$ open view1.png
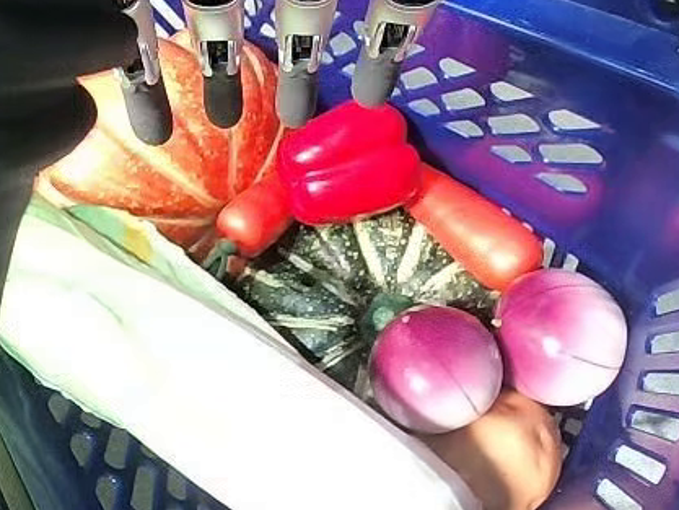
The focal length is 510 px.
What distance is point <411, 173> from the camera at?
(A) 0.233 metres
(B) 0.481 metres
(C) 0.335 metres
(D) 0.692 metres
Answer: C
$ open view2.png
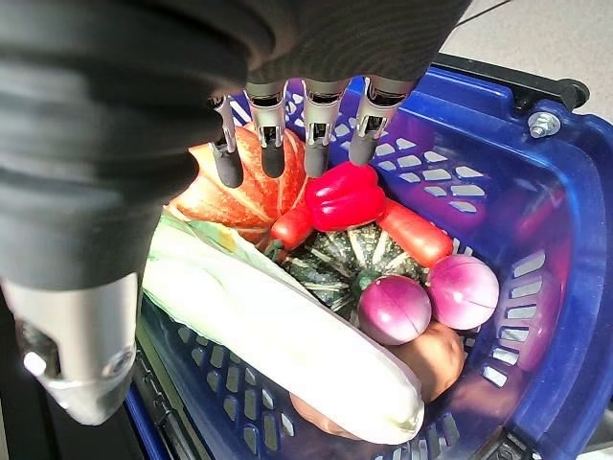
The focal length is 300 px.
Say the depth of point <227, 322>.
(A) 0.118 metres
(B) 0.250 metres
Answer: B
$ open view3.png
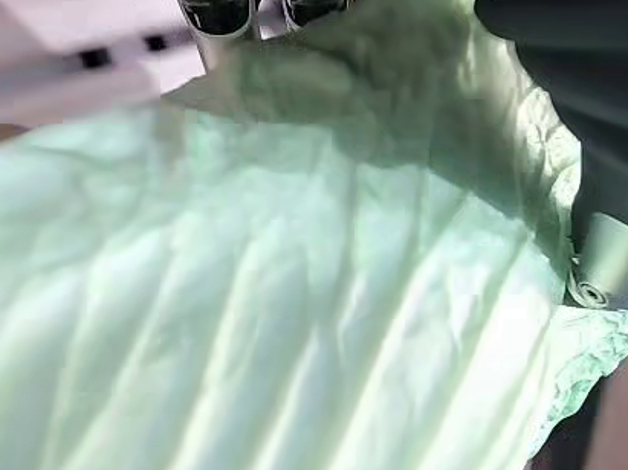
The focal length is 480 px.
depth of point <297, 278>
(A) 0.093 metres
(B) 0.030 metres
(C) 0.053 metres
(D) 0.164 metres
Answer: A
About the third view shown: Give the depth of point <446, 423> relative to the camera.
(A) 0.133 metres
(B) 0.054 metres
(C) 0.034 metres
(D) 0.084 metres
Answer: D
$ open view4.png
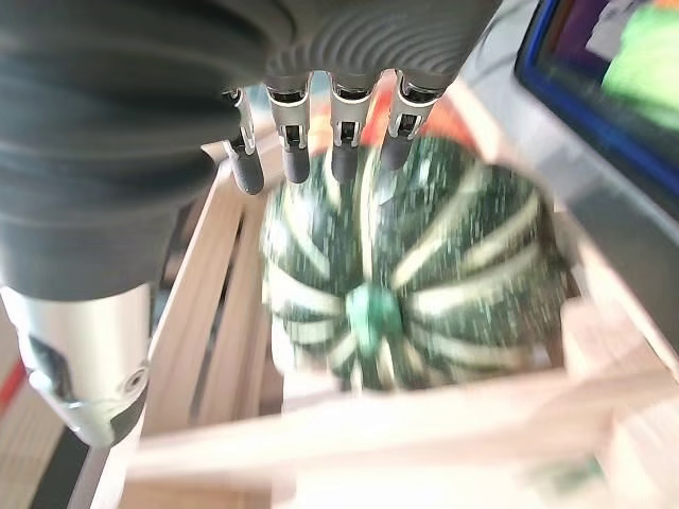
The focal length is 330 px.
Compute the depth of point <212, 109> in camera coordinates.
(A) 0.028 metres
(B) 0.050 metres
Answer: B
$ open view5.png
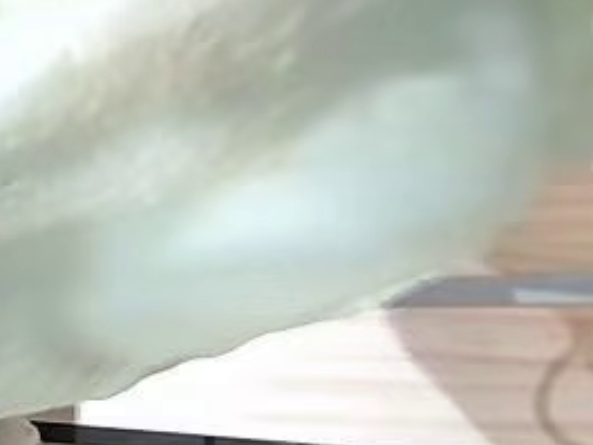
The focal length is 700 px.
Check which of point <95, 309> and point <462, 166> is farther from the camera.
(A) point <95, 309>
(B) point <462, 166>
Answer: A
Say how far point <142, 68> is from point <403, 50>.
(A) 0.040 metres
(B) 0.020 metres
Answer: A
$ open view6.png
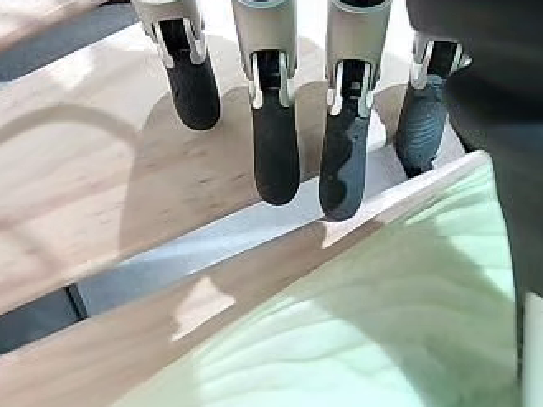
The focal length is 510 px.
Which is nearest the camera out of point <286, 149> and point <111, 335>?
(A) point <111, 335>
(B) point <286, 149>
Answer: B
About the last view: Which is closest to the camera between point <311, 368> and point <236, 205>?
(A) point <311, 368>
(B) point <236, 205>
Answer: A
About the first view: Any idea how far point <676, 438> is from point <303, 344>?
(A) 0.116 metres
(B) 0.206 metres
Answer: B
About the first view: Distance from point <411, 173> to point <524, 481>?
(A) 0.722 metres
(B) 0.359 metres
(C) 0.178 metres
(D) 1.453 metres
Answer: C
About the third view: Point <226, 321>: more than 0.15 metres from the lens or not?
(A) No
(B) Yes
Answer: A
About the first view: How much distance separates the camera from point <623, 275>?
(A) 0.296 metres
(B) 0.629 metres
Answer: A
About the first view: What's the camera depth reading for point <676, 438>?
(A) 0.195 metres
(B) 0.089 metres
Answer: A
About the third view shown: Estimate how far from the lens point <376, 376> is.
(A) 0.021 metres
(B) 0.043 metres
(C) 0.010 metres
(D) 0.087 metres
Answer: D
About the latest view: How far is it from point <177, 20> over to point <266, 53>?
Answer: 0.025 metres
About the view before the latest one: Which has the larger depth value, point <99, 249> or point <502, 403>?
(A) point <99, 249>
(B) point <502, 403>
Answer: B
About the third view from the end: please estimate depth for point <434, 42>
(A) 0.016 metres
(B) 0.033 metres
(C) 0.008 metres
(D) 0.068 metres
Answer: D
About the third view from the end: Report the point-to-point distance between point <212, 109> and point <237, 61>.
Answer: 0.008 metres
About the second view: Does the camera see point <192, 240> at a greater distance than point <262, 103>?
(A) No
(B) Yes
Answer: B
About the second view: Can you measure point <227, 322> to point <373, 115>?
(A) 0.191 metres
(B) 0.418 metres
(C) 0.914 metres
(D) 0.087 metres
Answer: A
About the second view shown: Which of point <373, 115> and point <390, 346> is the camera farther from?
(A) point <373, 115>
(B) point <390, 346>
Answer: B
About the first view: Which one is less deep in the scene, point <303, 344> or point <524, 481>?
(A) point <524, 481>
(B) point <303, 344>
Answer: A
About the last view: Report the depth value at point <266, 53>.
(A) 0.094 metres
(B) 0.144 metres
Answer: B
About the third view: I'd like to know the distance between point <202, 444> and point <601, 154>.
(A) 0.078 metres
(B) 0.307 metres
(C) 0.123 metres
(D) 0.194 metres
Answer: A
